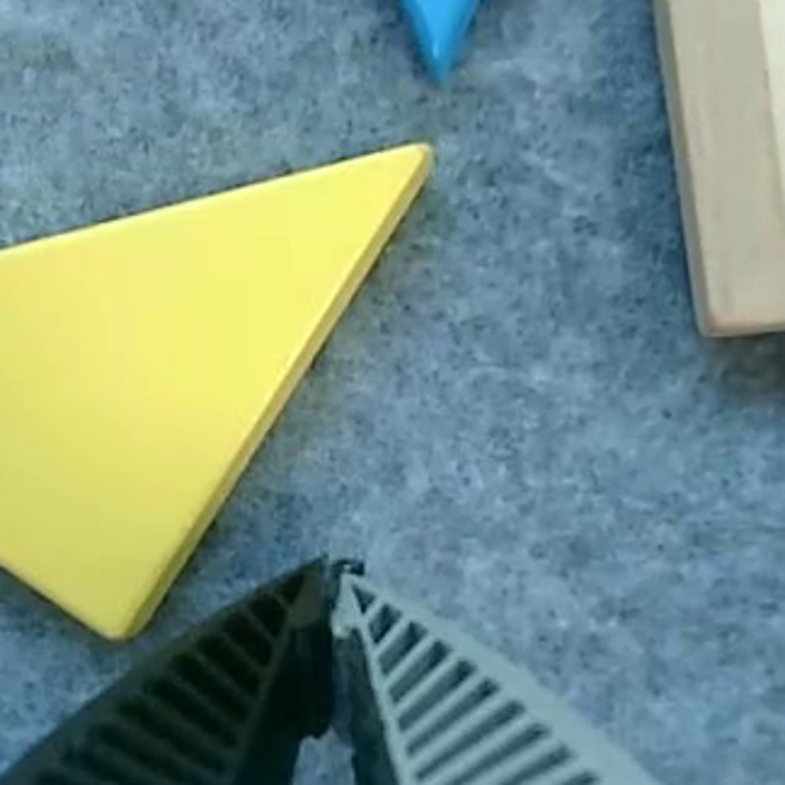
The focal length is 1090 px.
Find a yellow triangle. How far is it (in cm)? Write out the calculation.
Position in the image: (66, 393)
Edges: (55, 238), (150, 609)
Size in the image = √((150 − 55)² + (609 − 238)²) = 383 px
Real size ≈ 4.4 cm
Distance = focal length × real size / size in the image = 1090 × 4.4 / 383 = 12.5 cm
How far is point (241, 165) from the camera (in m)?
0.13
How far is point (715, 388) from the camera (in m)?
0.12
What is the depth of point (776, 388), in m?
0.12
